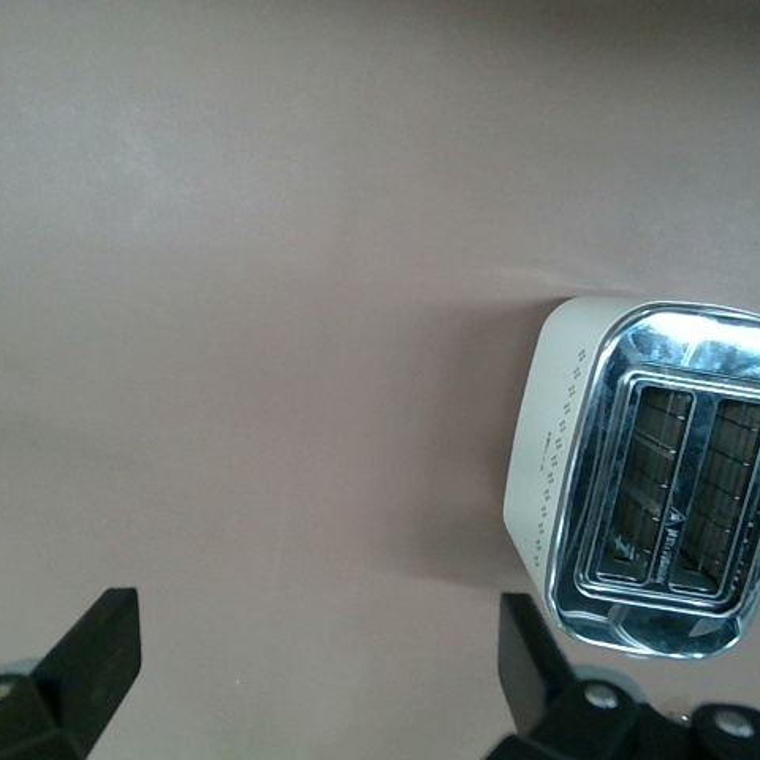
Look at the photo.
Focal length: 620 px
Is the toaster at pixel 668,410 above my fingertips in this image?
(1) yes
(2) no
(1) yes

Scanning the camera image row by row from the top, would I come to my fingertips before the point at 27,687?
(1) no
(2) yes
(2) yes

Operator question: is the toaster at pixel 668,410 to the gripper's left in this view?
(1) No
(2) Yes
(1) No

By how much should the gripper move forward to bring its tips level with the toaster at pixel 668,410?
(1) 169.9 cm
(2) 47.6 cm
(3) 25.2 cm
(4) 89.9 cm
(3) 25.2 cm

